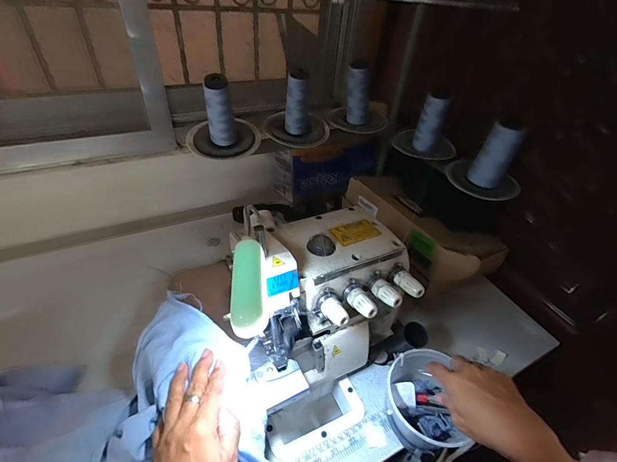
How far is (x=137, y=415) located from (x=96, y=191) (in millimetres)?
512

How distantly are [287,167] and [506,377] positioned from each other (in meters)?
0.55

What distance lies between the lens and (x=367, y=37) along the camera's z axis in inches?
28.70

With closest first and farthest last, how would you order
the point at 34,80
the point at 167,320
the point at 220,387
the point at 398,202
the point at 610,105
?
the point at 220,387, the point at 167,320, the point at 610,105, the point at 398,202, the point at 34,80

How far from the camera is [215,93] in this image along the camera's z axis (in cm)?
46.0

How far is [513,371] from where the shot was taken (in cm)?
49.1

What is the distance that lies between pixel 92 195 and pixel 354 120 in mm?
566

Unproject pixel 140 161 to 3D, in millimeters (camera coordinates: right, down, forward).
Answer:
(-359, -148, 678)

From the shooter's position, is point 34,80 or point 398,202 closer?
point 398,202

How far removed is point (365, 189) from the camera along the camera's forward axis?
2.042 ft

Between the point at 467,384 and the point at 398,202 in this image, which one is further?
the point at 398,202

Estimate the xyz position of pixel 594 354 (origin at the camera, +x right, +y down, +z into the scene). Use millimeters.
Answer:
(552, 239, 613)

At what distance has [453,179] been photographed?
544 millimetres

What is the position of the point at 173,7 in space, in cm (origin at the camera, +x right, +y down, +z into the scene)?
(-30.0, -49.6, 70.3)

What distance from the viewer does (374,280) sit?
1.276 ft

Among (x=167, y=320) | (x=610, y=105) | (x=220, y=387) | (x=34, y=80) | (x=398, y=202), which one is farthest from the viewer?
(x=34, y=80)

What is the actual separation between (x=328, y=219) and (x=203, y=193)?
17.74 inches

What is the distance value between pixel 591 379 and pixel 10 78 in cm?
134.6

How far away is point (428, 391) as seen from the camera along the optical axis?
45.0 cm

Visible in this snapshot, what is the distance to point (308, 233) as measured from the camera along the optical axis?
40.9 centimetres

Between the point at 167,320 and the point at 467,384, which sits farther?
the point at 167,320

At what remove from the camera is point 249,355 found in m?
0.37

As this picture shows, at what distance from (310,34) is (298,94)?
46.9cm
